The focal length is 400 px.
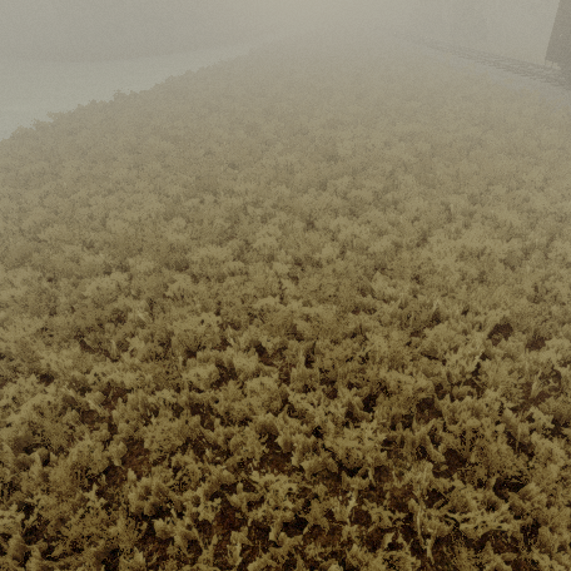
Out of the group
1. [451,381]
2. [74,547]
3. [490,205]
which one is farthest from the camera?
[490,205]

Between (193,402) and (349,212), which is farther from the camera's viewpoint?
(349,212)

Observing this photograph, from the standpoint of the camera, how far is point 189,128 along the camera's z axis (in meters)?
18.8

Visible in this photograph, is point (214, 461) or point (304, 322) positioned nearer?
point (214, 461)

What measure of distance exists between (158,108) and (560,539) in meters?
23.0

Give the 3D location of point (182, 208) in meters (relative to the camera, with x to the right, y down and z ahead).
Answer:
(-2.83, -2.13, 11.27)

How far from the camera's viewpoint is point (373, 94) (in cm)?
2011

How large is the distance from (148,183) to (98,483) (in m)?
9.43

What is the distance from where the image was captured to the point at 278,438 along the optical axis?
17.0 ft

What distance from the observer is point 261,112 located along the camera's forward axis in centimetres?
1939

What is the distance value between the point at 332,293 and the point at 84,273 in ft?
18.3

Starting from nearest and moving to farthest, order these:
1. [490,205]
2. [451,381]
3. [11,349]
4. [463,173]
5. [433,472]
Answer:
1. [433,472]
2. [451,381]
3. [11,349]
4. [490,205]
5. [463,173]

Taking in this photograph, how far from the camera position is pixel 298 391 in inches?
235

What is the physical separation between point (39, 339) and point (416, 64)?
29546 millimetres

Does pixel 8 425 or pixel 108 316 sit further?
pixel 108 316

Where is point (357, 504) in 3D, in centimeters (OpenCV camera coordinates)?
(78, 234, 427)

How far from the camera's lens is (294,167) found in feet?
42.4

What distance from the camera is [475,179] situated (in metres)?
10.7

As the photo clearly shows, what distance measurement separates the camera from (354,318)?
22.7ft

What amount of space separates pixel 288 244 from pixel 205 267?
6.24 feet

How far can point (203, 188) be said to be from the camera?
12169 millimetres
